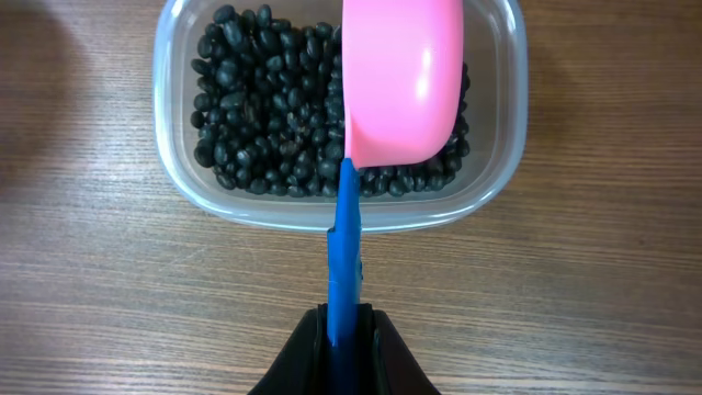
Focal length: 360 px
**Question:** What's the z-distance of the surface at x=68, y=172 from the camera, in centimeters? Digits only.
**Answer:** 23.1

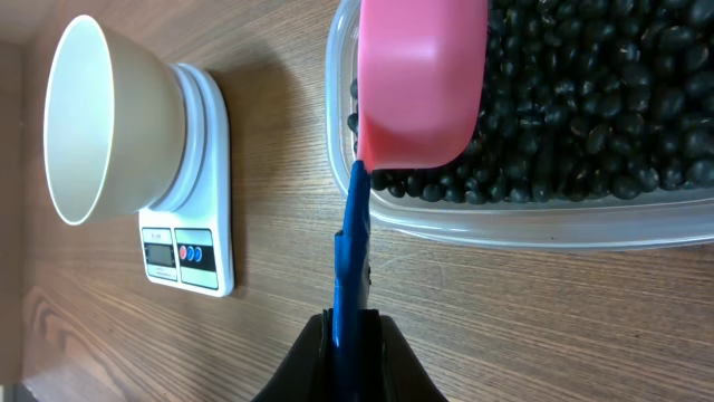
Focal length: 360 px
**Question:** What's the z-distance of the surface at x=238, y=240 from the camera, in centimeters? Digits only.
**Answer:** 32.5

